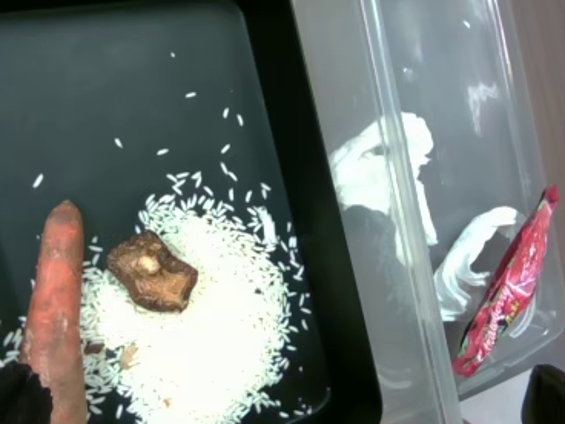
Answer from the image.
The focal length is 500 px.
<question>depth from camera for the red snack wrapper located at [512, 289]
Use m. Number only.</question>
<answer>0.308</answer>
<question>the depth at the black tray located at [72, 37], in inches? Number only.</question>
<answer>9.6</answer>
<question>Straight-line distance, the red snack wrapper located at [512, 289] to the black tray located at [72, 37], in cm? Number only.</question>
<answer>28.7</answer>
